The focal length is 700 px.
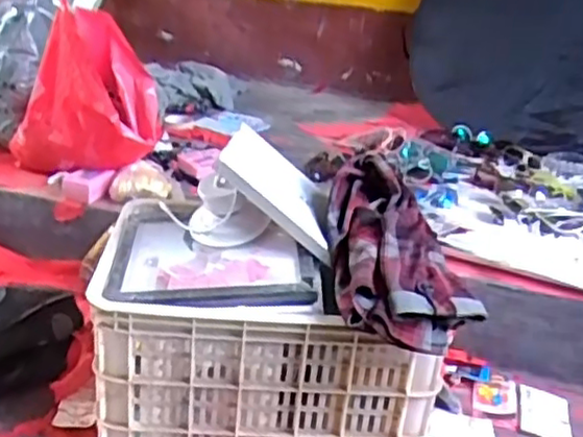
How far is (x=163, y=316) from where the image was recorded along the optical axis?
36.29 inches

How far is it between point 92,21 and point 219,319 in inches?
36.61

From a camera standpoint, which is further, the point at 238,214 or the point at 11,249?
the point at 11,249

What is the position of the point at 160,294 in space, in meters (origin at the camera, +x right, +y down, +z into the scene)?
(-0.176, 0.102, 0.944)

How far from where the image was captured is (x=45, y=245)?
5.214ft

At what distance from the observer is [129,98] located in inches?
62.20

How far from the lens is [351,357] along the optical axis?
0.966 metres

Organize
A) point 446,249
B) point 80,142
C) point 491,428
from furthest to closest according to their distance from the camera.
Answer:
point 80,142
point 446,249
point 491,428

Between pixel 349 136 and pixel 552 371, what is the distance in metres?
0.946

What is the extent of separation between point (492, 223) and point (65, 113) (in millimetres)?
990

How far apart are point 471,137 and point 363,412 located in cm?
133.3

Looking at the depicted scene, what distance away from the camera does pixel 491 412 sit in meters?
1.284

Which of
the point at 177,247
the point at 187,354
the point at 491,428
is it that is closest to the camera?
the point at 187,354

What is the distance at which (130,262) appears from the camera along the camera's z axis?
3.459 feet

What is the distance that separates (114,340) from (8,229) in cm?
77.8

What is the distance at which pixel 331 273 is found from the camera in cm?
102.3

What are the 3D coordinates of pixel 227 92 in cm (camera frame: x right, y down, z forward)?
(-23.1, -45.8, 253.7)

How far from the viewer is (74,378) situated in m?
1.210

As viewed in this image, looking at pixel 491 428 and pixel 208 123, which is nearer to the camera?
pixel 491 428

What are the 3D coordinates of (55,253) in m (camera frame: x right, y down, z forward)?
(-0.534, 0.080, 1.590)

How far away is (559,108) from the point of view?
2222 mm

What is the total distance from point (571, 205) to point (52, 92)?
47.63 inches

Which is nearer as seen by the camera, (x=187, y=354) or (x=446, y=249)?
(x=187, y=354)
